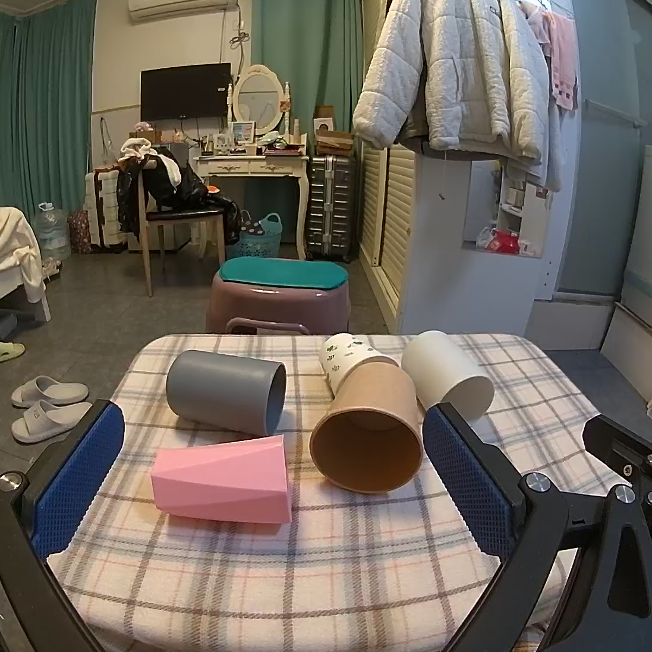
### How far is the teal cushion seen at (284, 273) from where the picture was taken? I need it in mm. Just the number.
886

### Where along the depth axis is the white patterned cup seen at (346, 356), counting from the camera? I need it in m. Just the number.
0.358

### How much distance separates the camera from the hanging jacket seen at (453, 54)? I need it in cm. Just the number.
79.0

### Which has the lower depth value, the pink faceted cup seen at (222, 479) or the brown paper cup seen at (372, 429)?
pink faceted cup

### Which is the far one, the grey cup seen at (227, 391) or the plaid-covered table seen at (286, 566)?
grey cup

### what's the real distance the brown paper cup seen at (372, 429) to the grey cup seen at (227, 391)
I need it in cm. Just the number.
14.7

